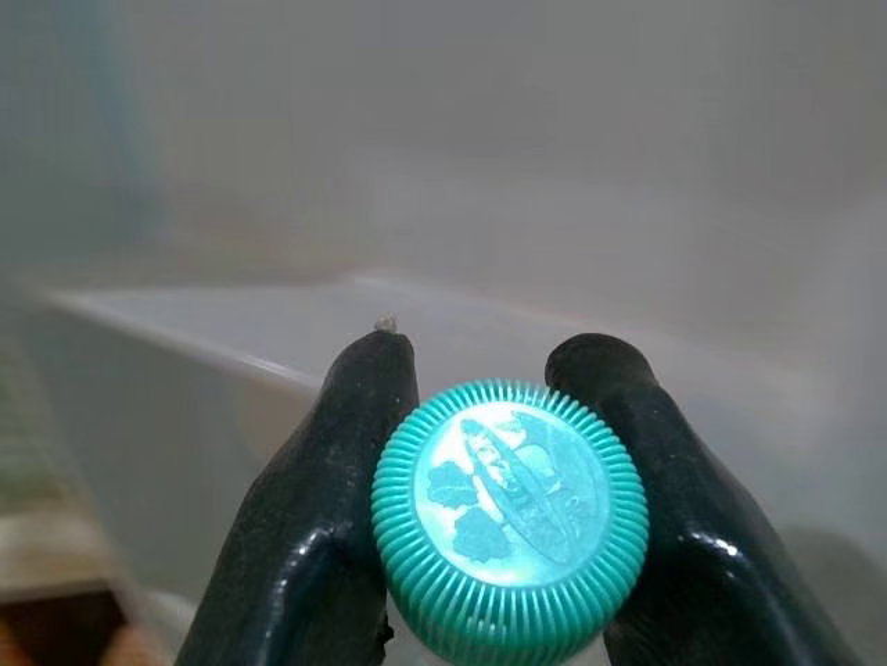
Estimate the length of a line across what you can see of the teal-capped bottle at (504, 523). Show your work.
True size ≈ 3.0 cm
Edges: (373, 523), (647, 523)
Size in the image = 647 - 373 = 274 px
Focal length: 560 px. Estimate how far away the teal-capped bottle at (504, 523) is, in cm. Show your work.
Distance from the camera = focal length × true size / size in the image = 560 × 3.0 / 274 = 6.1 cm
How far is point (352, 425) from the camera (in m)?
0.068
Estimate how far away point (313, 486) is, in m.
0.060
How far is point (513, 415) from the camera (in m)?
0.067
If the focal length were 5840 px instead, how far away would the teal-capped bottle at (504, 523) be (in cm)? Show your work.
Distance from the camera = focal length × true size / size in the image = 5840 × 3.0 / 274 = 63.9 cm
